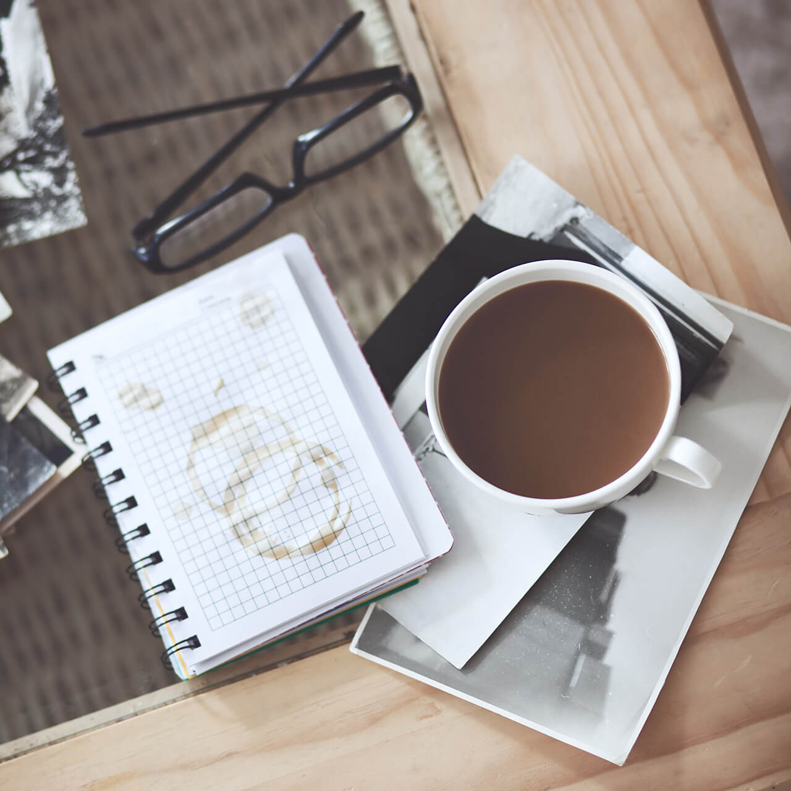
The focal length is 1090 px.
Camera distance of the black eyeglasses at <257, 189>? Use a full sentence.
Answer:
The black eyeglasses at <257, 189> appears at a camera distance of 459 mm.
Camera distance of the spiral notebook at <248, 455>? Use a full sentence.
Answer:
The spiral notebook at <248, 455> appears at a camera distance of 431 mm.
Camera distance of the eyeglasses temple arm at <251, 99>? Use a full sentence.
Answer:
The eyeglasses temple arm at <251, 99> appears at a camera distance of 454 mm.
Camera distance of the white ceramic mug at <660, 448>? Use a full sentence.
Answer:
The white ceramic mug at <660, 448> appears at a camera distance of 371 mm.
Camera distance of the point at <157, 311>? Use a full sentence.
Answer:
The point at <157, 311> appears at a camera distance of 447 mm.
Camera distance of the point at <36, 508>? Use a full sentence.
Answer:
The point at <36, 508> appears at a camera distance of 450 mm.
